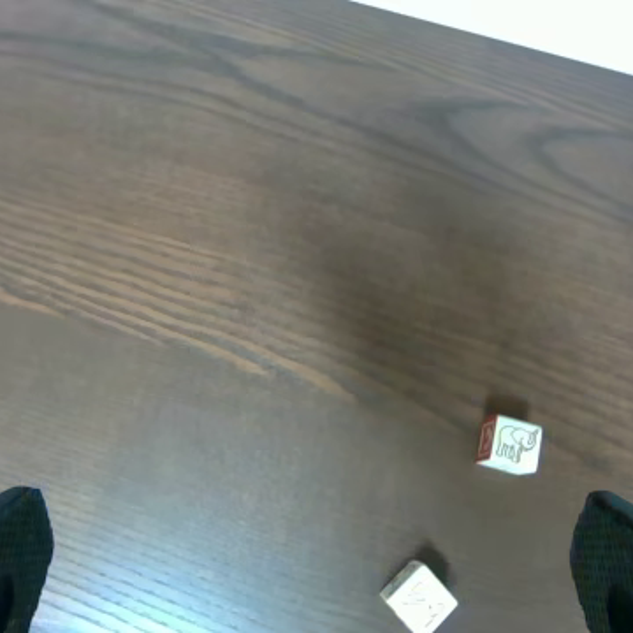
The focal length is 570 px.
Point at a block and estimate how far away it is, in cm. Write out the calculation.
Pixel: (510, 438)
Opposite edges: (481, 440), (538, 450)
Span in the image = √((538 - 481)² + (450 - 440)²) = 58 px
Actual span ≈ 3.5 cm
Distance = focal length × actual span / span in the image = 570 × 3.5 / 58 = 34.4 cm
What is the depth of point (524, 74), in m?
0.495
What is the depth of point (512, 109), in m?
0.483
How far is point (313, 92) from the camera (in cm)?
47.7
